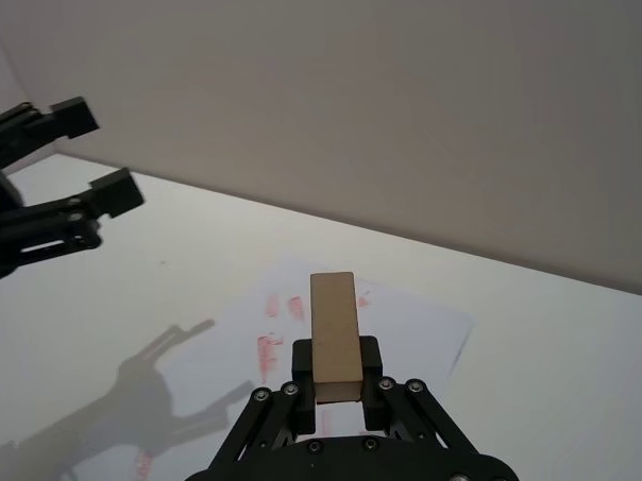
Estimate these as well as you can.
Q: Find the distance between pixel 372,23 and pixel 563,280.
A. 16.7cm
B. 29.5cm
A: B
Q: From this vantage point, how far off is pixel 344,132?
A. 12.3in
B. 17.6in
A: B
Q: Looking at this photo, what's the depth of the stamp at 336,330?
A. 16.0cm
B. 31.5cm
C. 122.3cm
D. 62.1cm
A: A
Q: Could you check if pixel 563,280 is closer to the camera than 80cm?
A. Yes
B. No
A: A
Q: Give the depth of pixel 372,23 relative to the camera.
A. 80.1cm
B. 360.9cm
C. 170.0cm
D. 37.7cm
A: D
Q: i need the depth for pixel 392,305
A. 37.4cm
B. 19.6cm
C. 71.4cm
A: A
